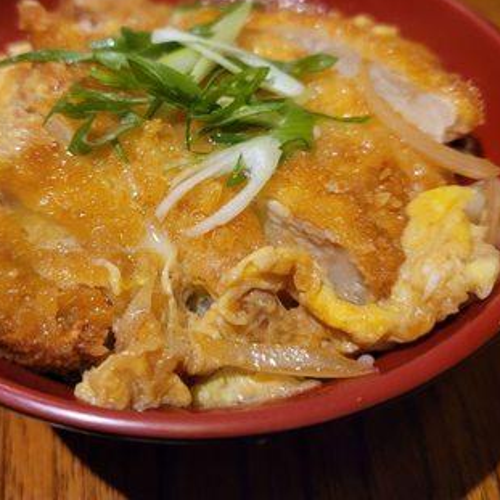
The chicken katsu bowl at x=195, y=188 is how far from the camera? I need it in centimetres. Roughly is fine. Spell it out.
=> twenty-six centimetres
